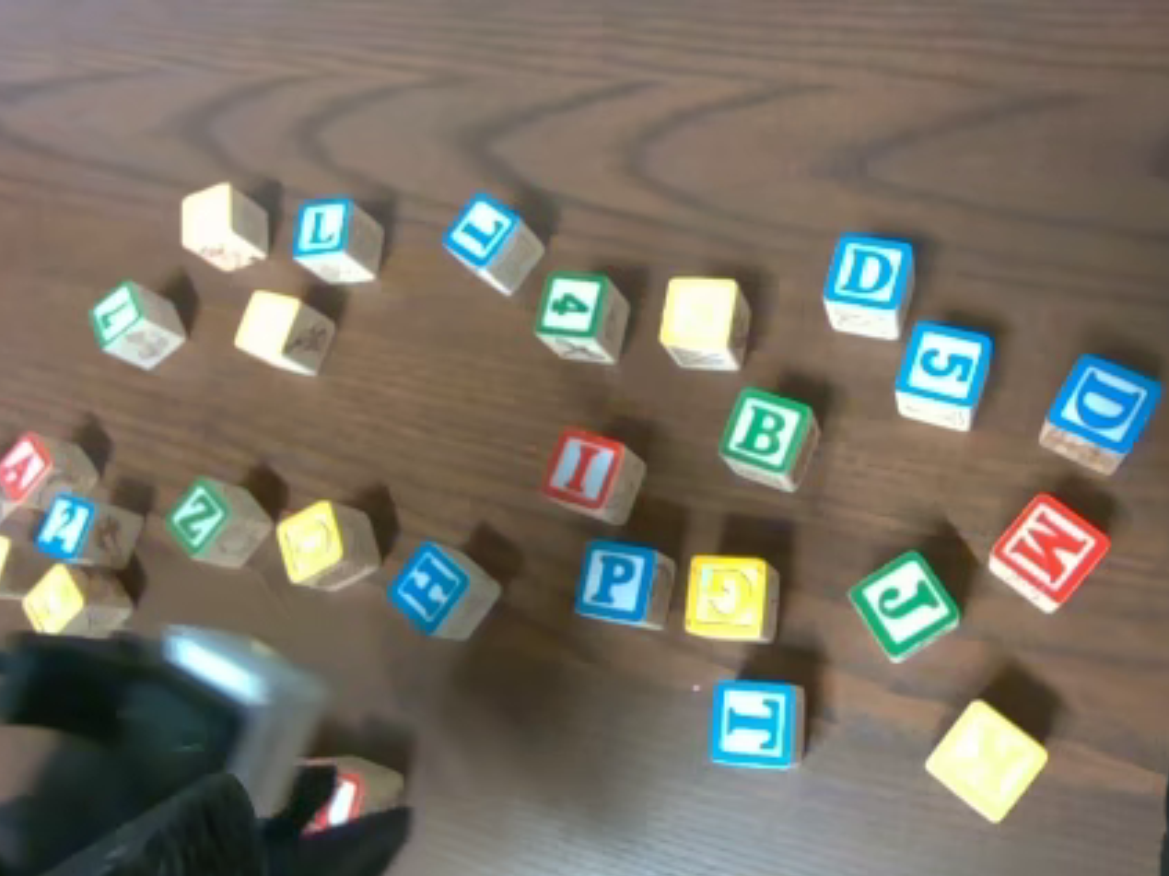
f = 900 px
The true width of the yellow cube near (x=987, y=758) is three centimetres.
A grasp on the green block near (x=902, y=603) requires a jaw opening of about three centimetres.
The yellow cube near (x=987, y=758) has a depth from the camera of thirty-one centimetres.
